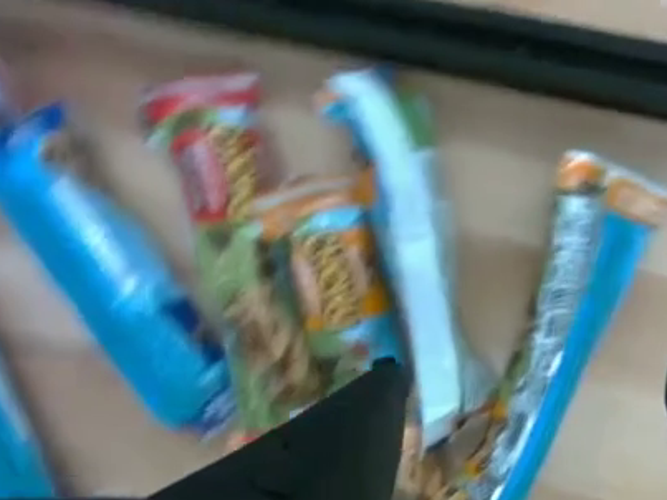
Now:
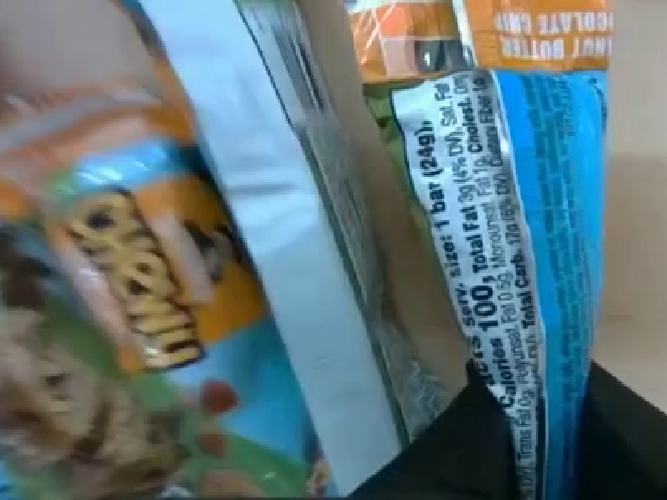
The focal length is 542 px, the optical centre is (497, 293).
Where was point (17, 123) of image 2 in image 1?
[286, 190]
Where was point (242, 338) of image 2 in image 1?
[377, 320]
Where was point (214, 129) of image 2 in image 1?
[397, 205]
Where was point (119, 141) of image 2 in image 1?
[334, 205]
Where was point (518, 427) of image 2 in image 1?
moved
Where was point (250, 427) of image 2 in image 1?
hidden
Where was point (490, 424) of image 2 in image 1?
on the gripper
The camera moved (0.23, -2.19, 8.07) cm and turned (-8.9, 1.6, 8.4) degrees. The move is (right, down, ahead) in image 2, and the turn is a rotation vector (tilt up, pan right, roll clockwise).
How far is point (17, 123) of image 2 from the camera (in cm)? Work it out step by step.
Match in image 1: (286, 190)
Lens distortion: too large to triangulate
Estimated depth ≈ 10.1 cm
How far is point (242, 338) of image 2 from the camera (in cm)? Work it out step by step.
Match in image 1: (377, 320)
Lens distortion: small
Corrected for the turn = (377, 320) rotated by (8.9, -1.6, -8.4) degrees = (360, 254)
Parallax in x = 360 − 242 = 118 px
Pixels from centre = 360 − 497 = -137 px
Depth = (focal length × move right − pixels from centre × move ahead) / parallax = (542 × 0.23 − (-137) × 8.07) / 118 = (124.66 − (-1105.59)) / 118 = 1230.25 / 118 = 10.4 cm
